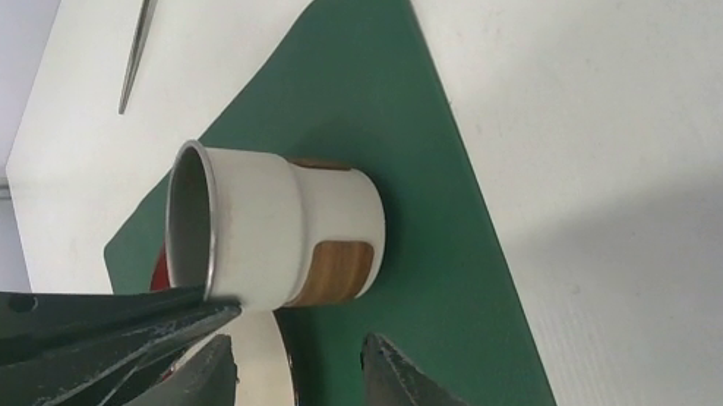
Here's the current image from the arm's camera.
1. Is the cup narrow enough for the robot's fingers, which open to 10 cm? Yes or no?
Yes
2. Hey, how would you shift the placemat at (350, 93) so it ends up where the cup at (271, 232) is? Use the camera's left/right, up/down and forward/back. In centimeters, please. Positive means right and down and forward.
[-3.6, 7.3, -5.4]
